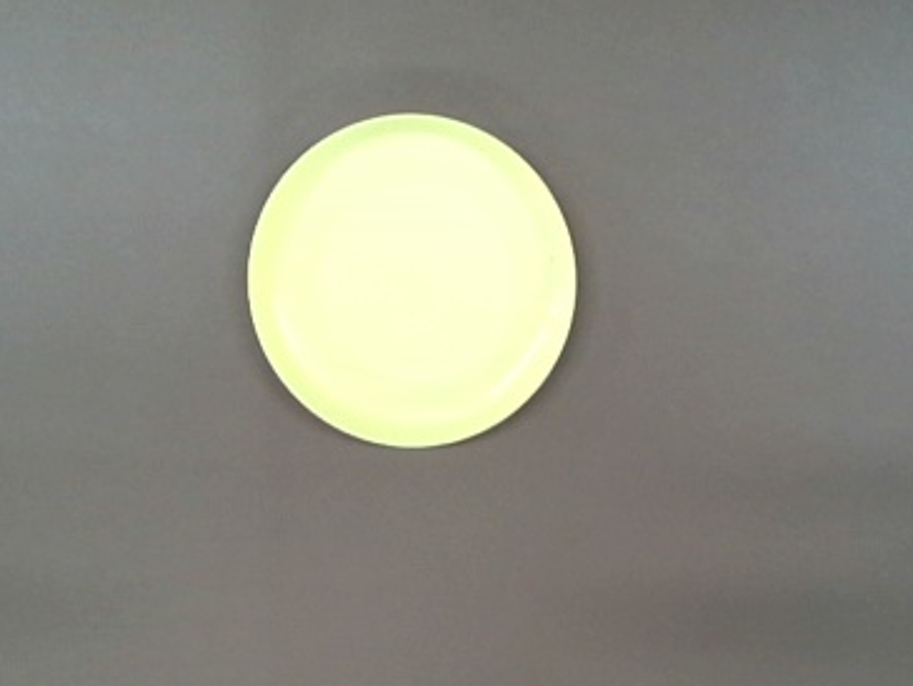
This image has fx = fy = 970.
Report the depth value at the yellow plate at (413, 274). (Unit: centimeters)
55.9 cm
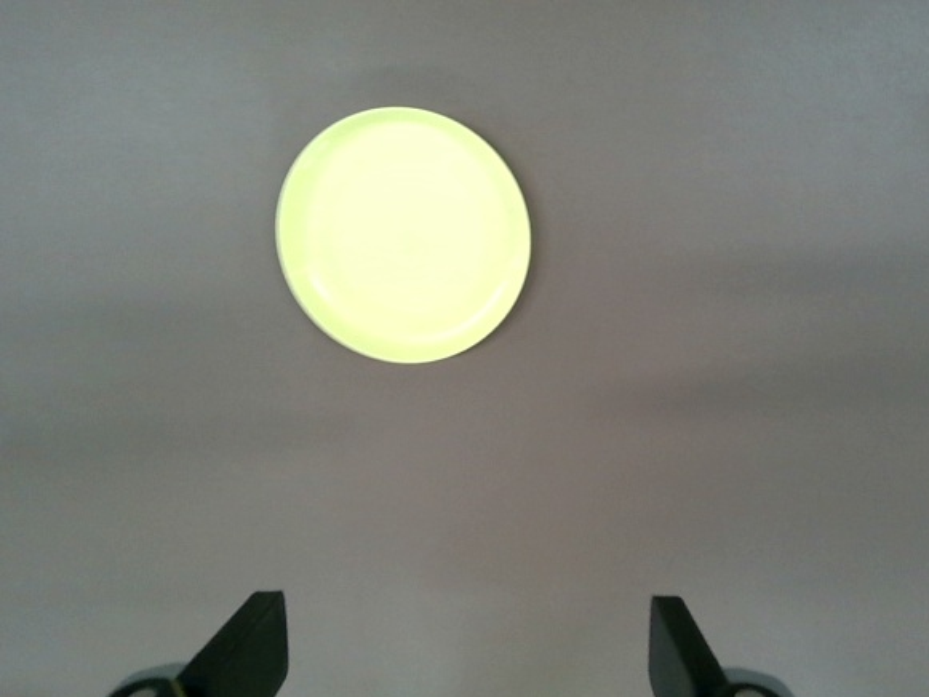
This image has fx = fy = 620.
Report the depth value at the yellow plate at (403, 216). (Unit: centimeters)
46.3 cm
